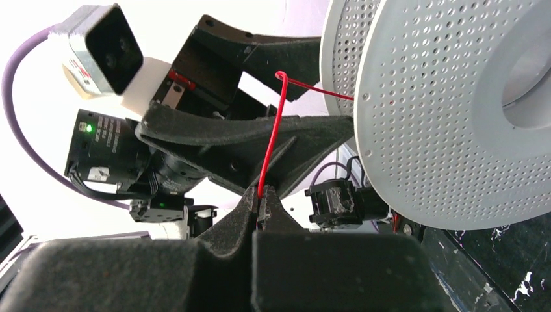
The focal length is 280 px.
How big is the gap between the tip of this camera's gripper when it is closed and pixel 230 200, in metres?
0.665

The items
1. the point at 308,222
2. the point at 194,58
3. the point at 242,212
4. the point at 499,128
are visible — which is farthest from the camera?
the point at 308,222

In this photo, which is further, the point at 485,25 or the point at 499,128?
the point at 499,128

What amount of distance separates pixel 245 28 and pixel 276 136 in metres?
0.546

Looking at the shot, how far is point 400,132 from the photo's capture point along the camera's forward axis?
0.134 m

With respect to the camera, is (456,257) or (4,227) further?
(4,227)

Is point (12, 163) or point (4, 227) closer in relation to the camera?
point (12, 163)

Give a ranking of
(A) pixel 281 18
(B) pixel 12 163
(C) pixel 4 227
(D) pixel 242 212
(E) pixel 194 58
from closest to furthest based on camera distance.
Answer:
(D) pixel 242 212, (E) pixel 194 58, (A) pixel 281 18, (B) pixel 12 163, (C) pixel 4 227

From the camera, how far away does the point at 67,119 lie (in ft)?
2.149

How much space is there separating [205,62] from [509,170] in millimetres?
211

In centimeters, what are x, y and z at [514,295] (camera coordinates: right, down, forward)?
(23.8, 13.6, 27.9)

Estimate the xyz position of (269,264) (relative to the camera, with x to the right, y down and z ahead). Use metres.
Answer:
(-0.001, 0.012, 0.031)

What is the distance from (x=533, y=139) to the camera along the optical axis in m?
0.149

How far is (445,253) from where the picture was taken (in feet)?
1.257

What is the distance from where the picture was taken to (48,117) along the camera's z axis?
652 millimetres

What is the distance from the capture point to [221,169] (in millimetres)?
178

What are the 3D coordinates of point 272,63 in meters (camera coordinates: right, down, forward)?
(-0.003, -0.076, 0.224)

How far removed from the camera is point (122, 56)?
18.4cm

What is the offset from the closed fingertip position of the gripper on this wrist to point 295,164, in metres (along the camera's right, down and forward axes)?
(0.020, -0.014, 0.032)

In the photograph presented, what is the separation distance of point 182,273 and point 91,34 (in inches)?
6.96

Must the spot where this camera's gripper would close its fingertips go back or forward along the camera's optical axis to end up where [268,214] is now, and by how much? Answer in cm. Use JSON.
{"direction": "back", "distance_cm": 5.0}

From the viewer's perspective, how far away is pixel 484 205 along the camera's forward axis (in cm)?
17.0

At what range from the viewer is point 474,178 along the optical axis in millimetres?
156

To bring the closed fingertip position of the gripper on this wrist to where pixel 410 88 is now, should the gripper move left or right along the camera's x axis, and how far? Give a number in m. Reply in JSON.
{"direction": "right", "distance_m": 0.066}

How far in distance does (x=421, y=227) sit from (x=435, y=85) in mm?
366
